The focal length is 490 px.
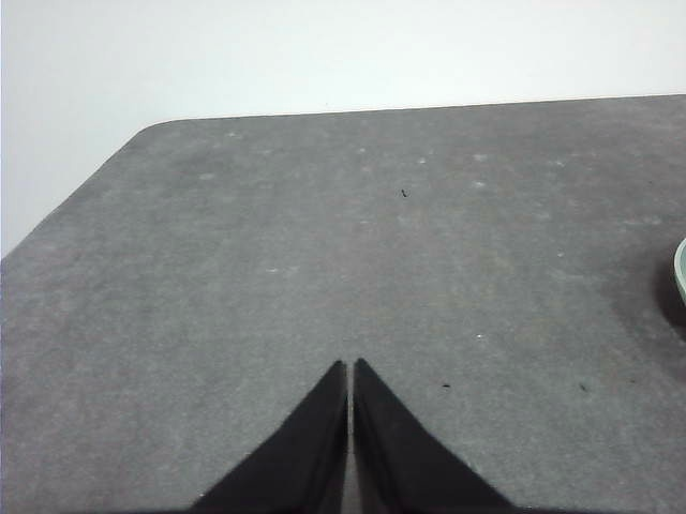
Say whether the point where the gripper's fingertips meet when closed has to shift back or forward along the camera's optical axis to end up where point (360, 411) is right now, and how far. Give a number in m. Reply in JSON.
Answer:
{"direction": "back", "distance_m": 0.023}

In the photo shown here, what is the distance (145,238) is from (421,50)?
444mm

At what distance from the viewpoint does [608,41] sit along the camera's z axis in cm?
65.5

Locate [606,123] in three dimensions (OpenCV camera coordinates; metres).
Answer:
(0.318, -0.167, 0.610)

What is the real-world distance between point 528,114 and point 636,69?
0.572 ft

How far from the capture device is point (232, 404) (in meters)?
0.27

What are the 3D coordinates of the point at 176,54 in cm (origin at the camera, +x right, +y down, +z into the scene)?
(-23.1, -27.0, 64.8)

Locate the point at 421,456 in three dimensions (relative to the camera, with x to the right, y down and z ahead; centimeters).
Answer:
(1.1, 3.2, 7.8)

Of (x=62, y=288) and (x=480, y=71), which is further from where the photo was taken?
(x=480, y=71)

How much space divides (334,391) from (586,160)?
1.646ft

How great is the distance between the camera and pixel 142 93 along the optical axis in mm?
672

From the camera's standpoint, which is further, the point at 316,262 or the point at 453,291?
the point at 316,262

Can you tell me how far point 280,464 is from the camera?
7.7cm

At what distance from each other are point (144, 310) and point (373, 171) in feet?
0.91

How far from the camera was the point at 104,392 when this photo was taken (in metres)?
0.28

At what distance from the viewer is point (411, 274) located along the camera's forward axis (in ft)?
1.18

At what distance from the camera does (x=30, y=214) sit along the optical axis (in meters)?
0.75

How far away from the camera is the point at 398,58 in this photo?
0.66 meters

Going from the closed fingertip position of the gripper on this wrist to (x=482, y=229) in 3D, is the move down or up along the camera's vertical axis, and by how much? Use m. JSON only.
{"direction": "up", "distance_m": 0.053}

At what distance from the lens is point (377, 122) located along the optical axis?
0.66 m

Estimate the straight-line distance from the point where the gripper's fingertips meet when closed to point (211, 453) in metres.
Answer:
0.15

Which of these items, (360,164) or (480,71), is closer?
(360,164)

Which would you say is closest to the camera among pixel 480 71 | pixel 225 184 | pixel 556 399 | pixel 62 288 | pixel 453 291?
pixel 556 399

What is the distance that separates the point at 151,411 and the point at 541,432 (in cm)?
20.2

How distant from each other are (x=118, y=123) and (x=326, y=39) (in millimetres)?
315

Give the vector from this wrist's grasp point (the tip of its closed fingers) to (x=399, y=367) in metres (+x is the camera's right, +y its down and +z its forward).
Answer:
(0.027, 0.034, 0.158)

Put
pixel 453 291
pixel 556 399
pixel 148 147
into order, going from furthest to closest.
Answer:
pixel 148 147 → pixel 453 291 → pixel 556 399
